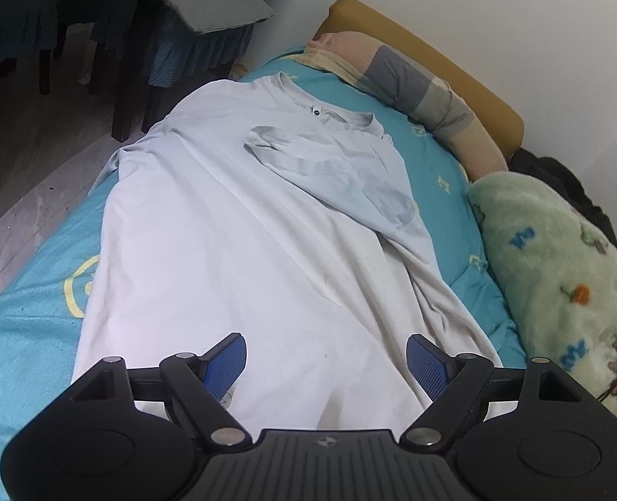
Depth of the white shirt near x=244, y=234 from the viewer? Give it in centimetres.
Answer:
Roughly 29.8 centimeters
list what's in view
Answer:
Pale garments laid out on a bed, a plaid pillow, a fuzzy patterned pillow or blanket, a headboard, and a black gripper in front.
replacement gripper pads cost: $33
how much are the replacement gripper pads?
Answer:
The replacement gripper pads cost $33.
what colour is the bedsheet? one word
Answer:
Teal
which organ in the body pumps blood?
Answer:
The heart
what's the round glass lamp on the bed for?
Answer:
No lamp on the bed, just clothes and bedding.
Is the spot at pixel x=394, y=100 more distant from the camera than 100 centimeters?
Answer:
No
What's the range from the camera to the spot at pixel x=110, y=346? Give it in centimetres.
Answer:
Roughly 19.2 centimeters
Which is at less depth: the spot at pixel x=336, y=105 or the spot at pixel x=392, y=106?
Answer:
The spot at pixel x=336, y=105
